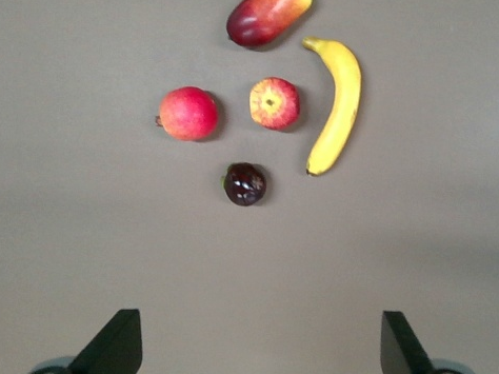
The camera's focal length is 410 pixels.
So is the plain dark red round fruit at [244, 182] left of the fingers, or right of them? left
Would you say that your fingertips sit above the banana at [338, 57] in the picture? no
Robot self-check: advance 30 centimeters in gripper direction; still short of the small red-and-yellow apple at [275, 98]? yes
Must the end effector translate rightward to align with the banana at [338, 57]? yes
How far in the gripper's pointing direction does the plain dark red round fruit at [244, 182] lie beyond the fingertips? roughly 39.8 centimeters
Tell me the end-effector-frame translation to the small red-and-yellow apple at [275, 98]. 0.5 centimeters left, then 13.2 centimeters up, then 37.9 centimeters forward
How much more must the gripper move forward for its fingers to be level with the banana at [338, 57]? roughly 39.5 centimeters
